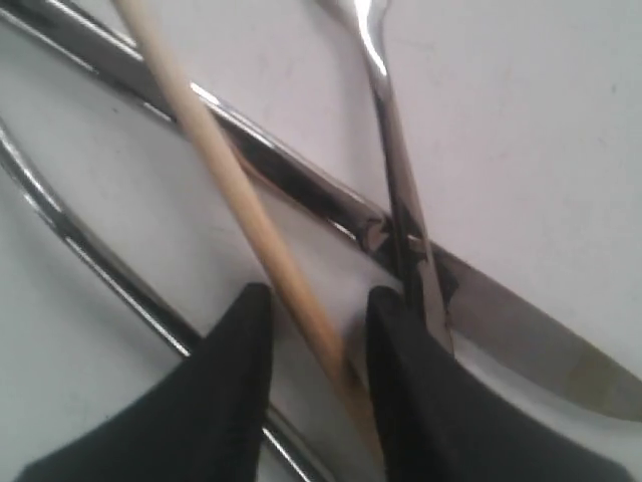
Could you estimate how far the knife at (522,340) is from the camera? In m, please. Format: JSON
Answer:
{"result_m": 0.127}
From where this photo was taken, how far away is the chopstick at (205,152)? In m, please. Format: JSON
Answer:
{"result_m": 0.114}
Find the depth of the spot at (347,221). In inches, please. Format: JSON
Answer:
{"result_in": 4.7}
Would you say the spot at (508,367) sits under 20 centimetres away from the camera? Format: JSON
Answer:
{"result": true}
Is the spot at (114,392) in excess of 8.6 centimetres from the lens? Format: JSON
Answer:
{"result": true}
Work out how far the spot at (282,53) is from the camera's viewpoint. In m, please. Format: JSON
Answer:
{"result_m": 0.115}
